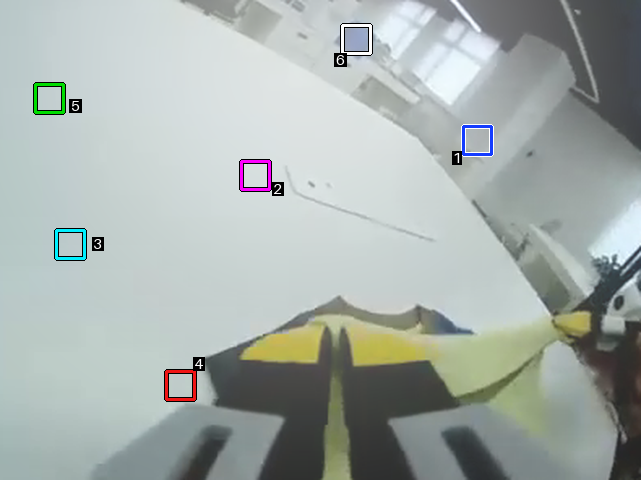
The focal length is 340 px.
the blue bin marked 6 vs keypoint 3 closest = keypoint 3
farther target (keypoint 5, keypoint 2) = keypoint 2
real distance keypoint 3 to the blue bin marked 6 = 2663 millimetres
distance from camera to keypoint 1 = 4064 millimetres
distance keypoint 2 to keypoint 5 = 229 millimetres
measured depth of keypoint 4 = 165 millimetres
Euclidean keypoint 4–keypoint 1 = 4663 millimetres
